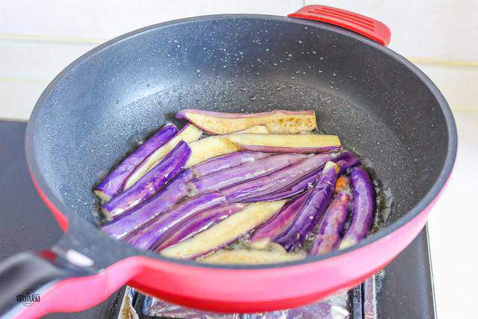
So which is further, the point at (4, 191) or the point at (94, 20)?
(A) the point at (4, 191) (B) the point at (94, 20)
(B) the point at (94, 20)
In this picture, how far from the camera is the sliced vegetable @ (251, 120)?
(A) 61.5 cm (B) 130.3 cm (C) 29.1 cm
(A) 61.5 cm
For this image, determine the depth of the red silicone handle grip @ (346, 21).
(A) 31.6 cm (B) 58.6 cm (C) 108.8 cm
(B) 58.6 cm
In this picture, how far from the camera is the point at (258, 208)?
(A) 96.2 cm (B) 53.7 cm (C) 172.3 cm (D) 30.0 cm
(B) 53.7 cm
How far is the point at (453, 66) from me, looking through this camera?
(A) 135.7 cm (B) 72.9 cm
(B) 72.9 cm
